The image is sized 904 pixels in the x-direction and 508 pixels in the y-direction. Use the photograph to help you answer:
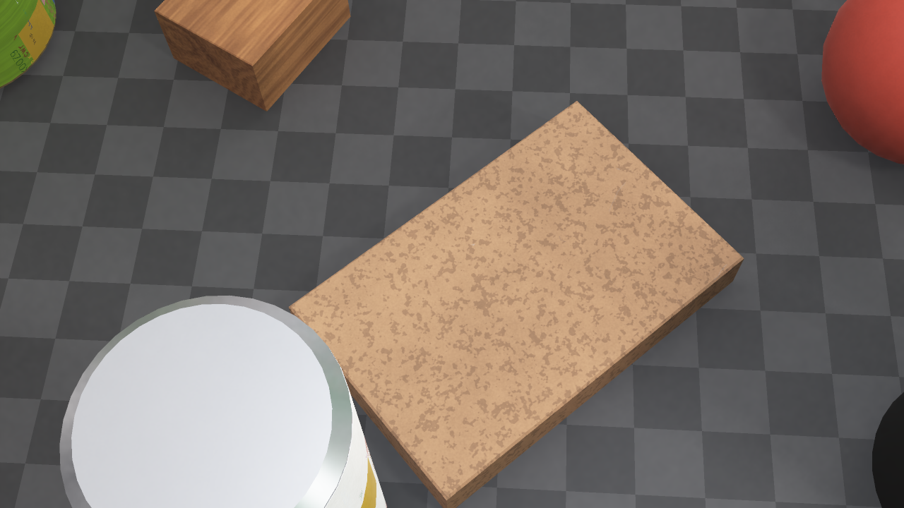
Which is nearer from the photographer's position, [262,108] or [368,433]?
[368,433]

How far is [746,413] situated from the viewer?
0.362m

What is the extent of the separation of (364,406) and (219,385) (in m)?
0.118

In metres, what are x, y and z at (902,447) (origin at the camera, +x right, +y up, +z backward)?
(0.138, -0.059, -0.327)

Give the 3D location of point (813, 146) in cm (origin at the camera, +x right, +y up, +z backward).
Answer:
(13.8, 4.1, -40.9)

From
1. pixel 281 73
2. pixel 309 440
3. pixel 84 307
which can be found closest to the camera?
pixel 309 440

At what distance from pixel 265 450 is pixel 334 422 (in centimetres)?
1.6

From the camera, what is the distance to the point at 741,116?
0.416 m

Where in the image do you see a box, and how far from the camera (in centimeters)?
(515, 300), 36.1 centimeters

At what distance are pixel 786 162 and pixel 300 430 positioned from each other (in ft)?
0.804

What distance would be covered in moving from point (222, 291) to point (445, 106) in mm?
113

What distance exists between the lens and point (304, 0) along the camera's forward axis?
1.339ft

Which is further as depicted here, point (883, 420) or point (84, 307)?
point (84, 307)

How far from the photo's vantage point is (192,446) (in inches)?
9.27

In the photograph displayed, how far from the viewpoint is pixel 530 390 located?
347 millimetres

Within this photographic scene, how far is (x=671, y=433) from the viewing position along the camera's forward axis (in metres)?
0.360

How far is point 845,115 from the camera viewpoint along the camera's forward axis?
14.99 inches

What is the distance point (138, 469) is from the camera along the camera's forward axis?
23.3cm
